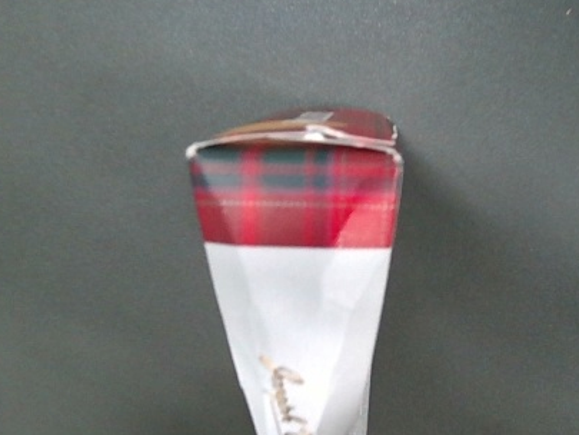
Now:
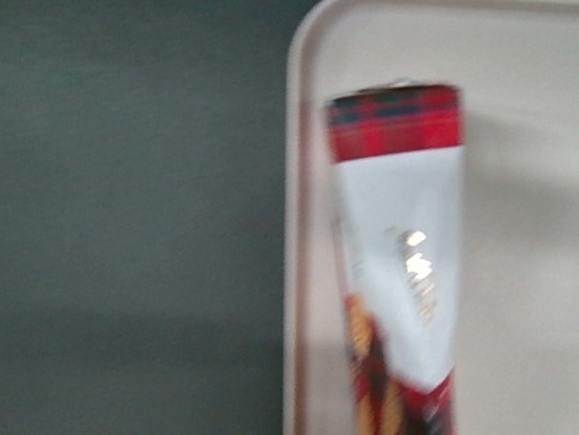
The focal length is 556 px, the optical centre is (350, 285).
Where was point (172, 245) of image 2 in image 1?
out of view
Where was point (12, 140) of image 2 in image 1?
[556, 114]
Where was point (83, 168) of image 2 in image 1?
out of view
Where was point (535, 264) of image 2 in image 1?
out of view
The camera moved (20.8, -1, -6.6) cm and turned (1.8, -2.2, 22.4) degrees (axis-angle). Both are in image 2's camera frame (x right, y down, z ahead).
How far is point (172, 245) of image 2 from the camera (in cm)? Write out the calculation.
In image 1: out of view, so can't triangulate
Depth by eye ≈ 27.1 cm
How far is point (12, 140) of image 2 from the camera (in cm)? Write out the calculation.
In image 1: (556, 114)
Lens distortion: small
Corrected for the turn = (556, 114) rotated by (-1.8, 2.2, -22.4) degrees = (500, 61)
Disparity in x = 500 − 12 = 488 px
Pixels from centre = 500 − 350 = 150 px
Depth = (focal length × move right − pixels from centre × move ahead) / disparity = (556 × 20.8 − 150 × (-6.6)) / 488 = (11564.8 − (-990)) / 488 = 12554.8 / 488 = 25.7 cm
